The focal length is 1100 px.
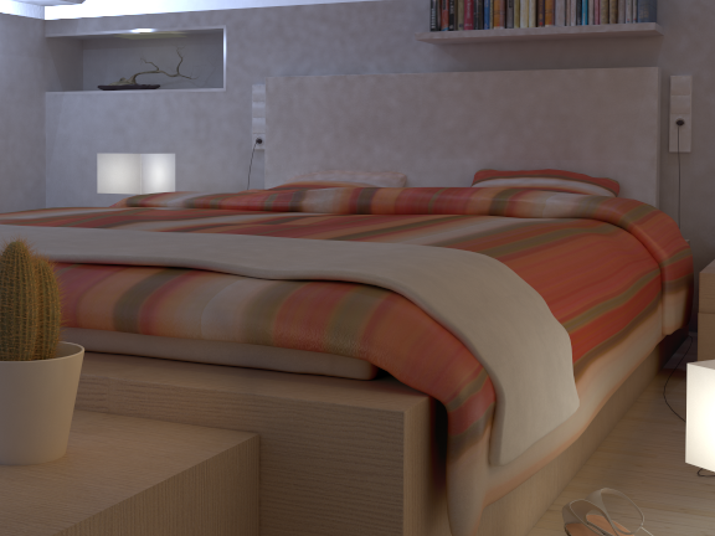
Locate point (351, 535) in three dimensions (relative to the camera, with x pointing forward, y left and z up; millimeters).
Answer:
(1467, 8, -348)

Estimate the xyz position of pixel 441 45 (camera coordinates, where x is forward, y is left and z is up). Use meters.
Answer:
(4.50, -0.35, 0.92)

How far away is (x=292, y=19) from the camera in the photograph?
187 inches

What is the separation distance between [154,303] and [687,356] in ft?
8.20

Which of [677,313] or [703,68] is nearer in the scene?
[677,313]

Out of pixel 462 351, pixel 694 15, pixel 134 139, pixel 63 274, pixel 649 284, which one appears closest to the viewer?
pixel 462 351

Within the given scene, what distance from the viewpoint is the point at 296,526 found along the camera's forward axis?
4.92 ft

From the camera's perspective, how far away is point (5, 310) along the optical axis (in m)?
1.32

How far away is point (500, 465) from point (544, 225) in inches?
53.2

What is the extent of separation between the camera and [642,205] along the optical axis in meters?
3.35

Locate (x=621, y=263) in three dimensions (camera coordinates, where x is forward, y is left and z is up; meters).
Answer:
(2.71, -0.64, 0.01)

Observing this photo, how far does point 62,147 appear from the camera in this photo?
531 centimetres

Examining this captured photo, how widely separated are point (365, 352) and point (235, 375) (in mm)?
217

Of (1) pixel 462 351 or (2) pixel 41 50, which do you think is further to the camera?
(2) pixel 41 50

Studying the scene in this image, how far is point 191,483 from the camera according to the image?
135cm

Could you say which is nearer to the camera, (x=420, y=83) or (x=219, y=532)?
(x=219, y=532)

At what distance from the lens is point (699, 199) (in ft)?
13.7

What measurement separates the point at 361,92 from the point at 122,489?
3.44 meters

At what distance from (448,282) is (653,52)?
9.04 feet

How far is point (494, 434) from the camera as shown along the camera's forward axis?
5.20 feet

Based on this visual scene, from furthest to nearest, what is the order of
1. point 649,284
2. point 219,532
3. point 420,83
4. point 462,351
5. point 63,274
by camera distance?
1. point 420,83
2. point 649,284
3. point 63,274
4. point 462,351
5. point 219,532

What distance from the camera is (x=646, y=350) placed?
2839 millimetres

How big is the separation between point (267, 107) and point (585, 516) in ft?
10.4
